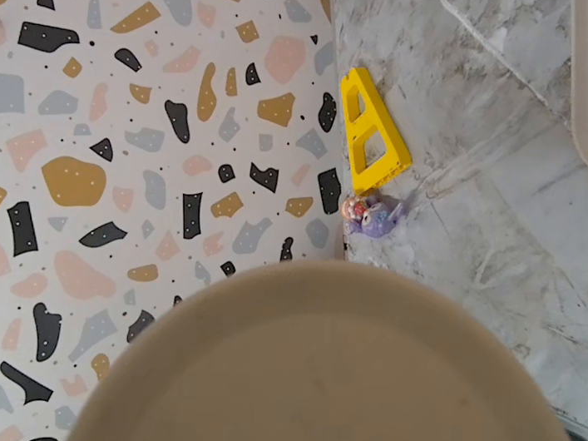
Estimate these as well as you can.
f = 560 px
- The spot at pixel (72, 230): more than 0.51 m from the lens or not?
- Yes.
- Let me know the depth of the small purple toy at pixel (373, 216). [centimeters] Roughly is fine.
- 59 cm.
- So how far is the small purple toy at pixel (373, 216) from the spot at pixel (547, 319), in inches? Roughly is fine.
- 8 in.
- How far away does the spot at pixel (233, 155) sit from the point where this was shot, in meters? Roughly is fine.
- 0.71 m.
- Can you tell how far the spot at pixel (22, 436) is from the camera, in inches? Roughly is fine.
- 25 in.
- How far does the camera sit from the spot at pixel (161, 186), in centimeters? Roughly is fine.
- 68 cm.
